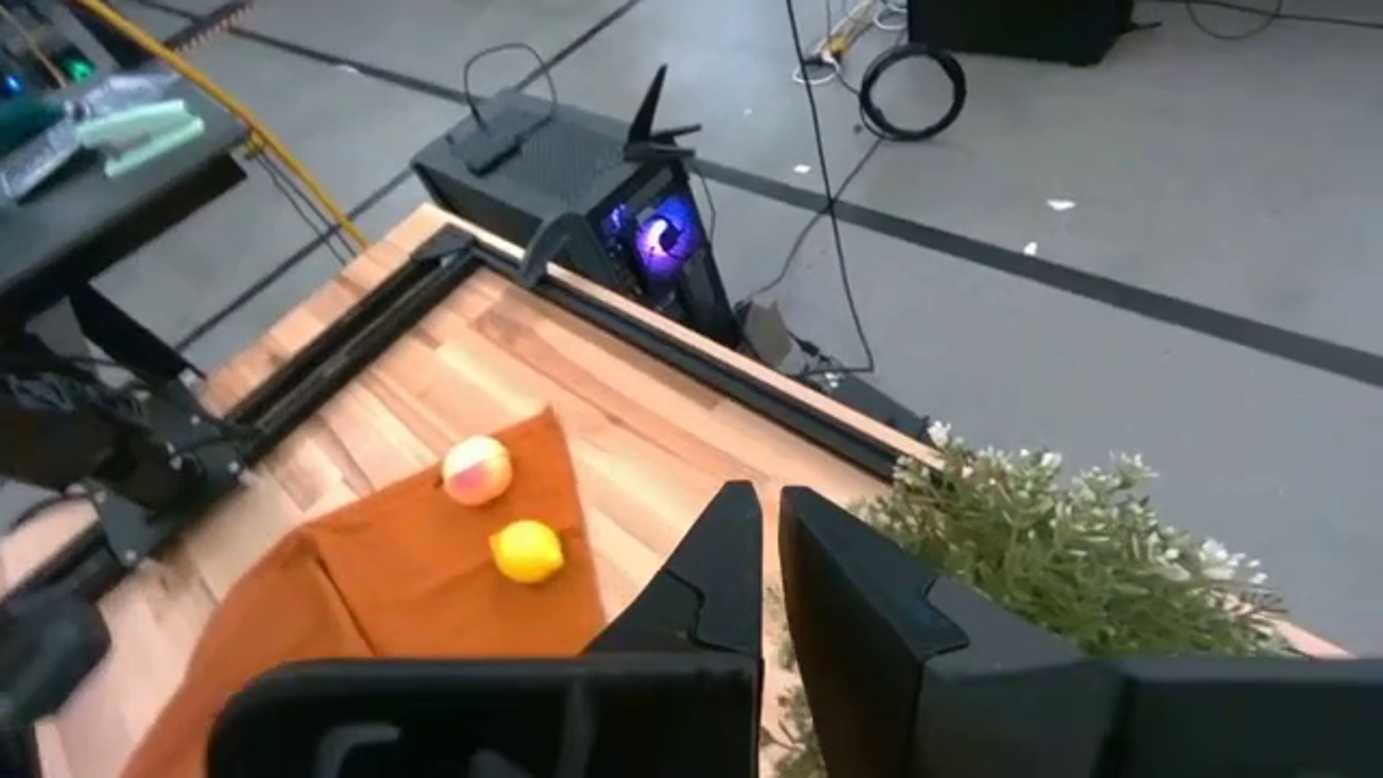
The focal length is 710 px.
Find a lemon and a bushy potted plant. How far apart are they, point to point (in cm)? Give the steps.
Lemon: at (526, 543), depth ≈ 48.8 cm
Bushy potted plant: at (1059, 543), depth ≈ 22.5 cm
Difference in the image plane ≈ 23.7 cm
Depth difference = 48.8 - 22.5 = 26.3 cm
Straight-line distance = √(difference in the image plane² + depth difference²) = √(23.7² + 26.3²) = 35.4 cm
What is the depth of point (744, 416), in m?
0.553
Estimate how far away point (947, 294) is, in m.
1.633
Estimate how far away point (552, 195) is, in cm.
112.7
